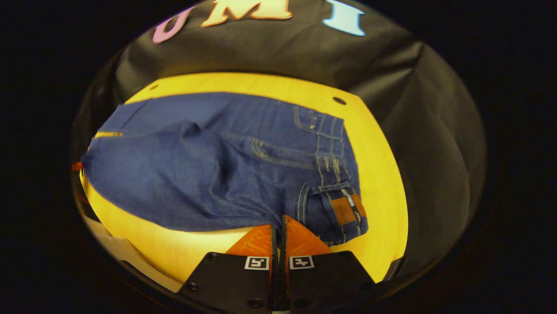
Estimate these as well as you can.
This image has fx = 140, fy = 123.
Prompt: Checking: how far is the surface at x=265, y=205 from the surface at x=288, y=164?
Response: about 8.1 centimeters

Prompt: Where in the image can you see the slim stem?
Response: I can't tell, because I don't see any slim stem.

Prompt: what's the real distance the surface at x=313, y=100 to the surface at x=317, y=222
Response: about 36.9 centimeters

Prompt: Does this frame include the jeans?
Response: yes

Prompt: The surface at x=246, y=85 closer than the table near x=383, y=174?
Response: no

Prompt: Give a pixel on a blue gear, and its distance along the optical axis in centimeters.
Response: I don't see a blue gear.

